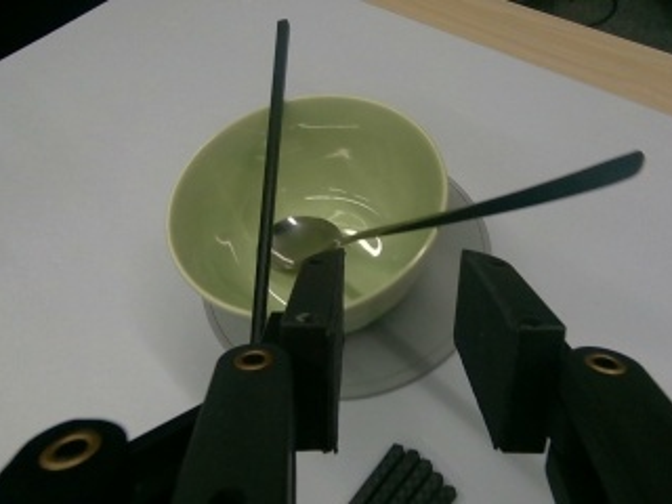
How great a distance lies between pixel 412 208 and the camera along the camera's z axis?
0.725 feet

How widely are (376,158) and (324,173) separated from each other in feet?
0.107

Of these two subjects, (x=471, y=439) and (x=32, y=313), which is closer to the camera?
(x=471, y=439)

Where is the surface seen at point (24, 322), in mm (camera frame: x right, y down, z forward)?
(-176, 40, 265)

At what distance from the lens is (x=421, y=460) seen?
0.193 m

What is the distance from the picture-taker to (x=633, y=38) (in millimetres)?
1405

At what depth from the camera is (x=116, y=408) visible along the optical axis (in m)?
0.231

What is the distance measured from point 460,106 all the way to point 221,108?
17.5 centimetres

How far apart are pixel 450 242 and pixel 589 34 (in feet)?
0.874

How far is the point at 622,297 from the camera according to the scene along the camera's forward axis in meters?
0.224

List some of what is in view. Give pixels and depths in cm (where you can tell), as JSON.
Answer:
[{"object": "grey saucer", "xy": [395, 364], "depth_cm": 21.9}, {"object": "metal spoon", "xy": [498, 198]}, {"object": "pale green bowl", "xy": [227, 198], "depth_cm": 23.6}]

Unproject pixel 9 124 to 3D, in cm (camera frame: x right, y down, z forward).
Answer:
(-25.4, -9.9, 36.5)

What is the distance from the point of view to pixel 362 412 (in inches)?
8.39

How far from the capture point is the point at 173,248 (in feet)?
0.624

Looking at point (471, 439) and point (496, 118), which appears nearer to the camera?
point (471, 439)

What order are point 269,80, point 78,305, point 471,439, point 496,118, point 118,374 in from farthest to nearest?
point 269,80
point 496,118
point 78,305
point 118,374
point 471,439

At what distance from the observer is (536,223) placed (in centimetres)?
25.4

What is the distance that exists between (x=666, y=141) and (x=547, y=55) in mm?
135
